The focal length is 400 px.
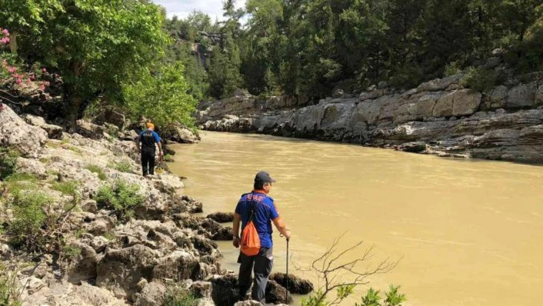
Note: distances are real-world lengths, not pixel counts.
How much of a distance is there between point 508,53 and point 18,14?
3386 centimetres

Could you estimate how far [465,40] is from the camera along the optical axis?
38.3m

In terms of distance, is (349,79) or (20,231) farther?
(349,79)

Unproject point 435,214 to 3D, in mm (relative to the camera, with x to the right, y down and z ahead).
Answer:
(4650, 1738, 11289)

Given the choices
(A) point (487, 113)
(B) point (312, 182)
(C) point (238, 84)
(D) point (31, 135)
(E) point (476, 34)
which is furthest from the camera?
(C) point (238, 84)

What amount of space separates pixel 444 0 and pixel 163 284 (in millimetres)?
41155

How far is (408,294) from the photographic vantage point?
245 inches

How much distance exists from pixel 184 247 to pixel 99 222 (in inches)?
58.3

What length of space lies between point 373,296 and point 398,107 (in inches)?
1377

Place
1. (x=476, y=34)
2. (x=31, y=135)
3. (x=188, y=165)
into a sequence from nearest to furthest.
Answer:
(x=31, y=135), (x=188, y=165), (x=476, y=34)

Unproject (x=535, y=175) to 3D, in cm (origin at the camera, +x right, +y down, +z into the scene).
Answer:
(1310, 109, 1969)

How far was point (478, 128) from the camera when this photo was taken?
28875 mm

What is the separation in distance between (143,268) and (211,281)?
3.19 ft

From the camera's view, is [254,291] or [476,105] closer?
[254,291]

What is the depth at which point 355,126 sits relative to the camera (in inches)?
1577

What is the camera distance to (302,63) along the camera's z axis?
58781 mm

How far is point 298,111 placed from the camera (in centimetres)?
4912

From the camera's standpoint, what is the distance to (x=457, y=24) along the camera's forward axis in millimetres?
38156

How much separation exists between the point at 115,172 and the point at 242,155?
53.2 feet

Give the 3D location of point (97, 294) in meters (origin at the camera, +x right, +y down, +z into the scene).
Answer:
(-2.22, 1.80, 5.05)

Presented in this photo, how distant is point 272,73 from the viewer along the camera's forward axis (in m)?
67.6

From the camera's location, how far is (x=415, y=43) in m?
41.7

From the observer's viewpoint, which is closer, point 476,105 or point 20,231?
point 20,231
